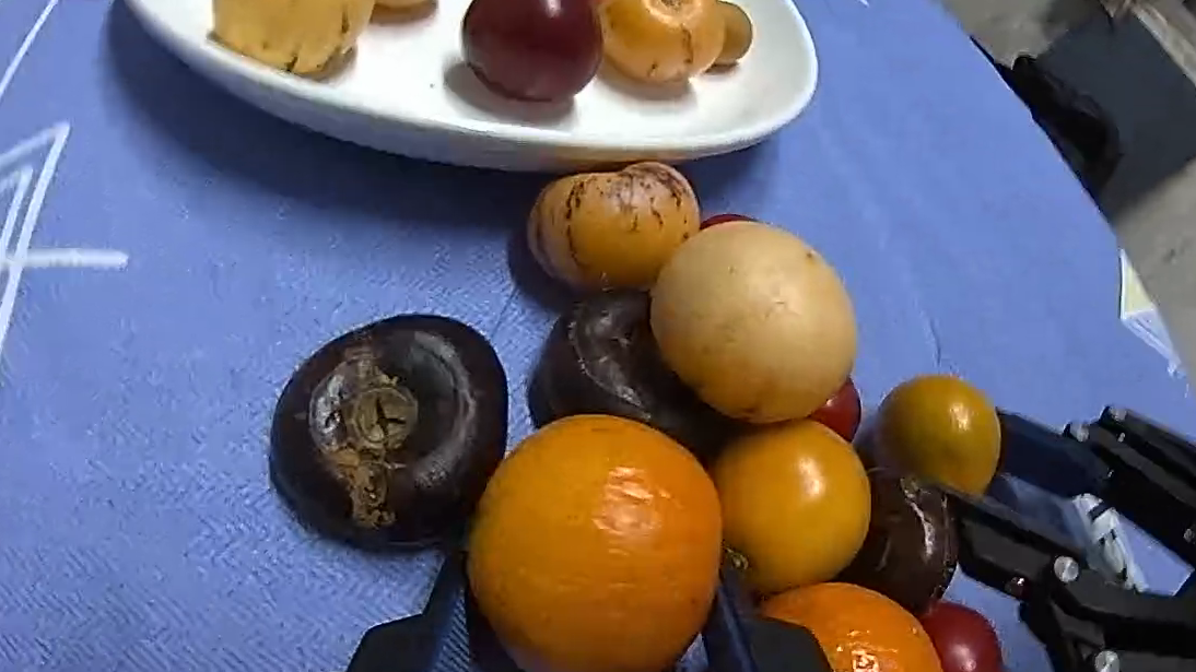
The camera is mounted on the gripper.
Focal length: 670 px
1. Would the pale round fruit near (749, 321) turn out too wide for fingers spreading to 2 centimetres?
Yes.
2. Imagine someone sliding the pale round fruit near (749, 321) over to the dark brown fruit near (388, 432). Right or left, in the image?
Left.
3. In the wrist camera's frame, what's the left/right, up/down and forward/back translation from the large orange near (591, 552) to the dark brown fruit near (388, 432)? Report lengths in centimeters.
Left: 3.6 centimetres, up: 1.7 centimetres, forward: 1.9 centimetres.
